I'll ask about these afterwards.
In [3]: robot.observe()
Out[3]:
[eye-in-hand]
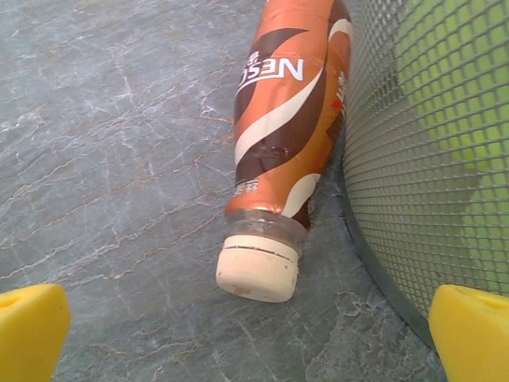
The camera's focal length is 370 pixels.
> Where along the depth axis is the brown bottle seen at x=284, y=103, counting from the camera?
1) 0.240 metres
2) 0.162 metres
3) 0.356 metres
2) 0.162 metres
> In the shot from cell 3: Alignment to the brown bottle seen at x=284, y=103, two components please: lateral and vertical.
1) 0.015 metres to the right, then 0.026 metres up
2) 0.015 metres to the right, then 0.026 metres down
1) 0.015 metres to the right, then 0.026 metres up
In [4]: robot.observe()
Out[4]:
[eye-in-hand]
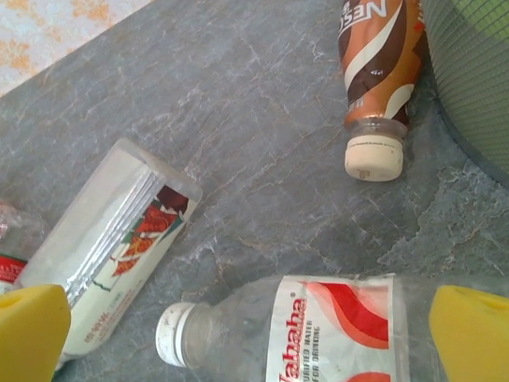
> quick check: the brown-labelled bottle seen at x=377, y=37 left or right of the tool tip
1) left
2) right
2) right
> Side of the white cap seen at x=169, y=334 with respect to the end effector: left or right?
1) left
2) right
1) left
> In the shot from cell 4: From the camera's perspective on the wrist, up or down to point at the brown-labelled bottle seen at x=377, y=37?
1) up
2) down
1) up
